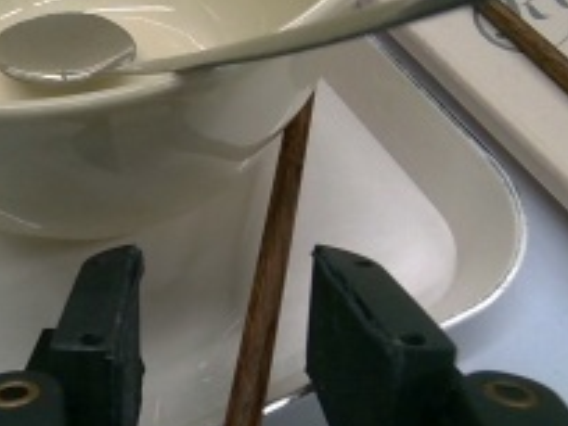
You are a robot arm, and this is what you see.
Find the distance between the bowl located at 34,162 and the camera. 8.6cm.
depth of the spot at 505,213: 14.4cm.
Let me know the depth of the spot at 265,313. 11.0cm.
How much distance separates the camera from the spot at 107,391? 6.7cm.
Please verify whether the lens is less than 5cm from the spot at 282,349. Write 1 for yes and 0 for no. 0
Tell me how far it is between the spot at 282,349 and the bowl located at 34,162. 6.9cm.
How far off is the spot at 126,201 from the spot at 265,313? 3.2cm.
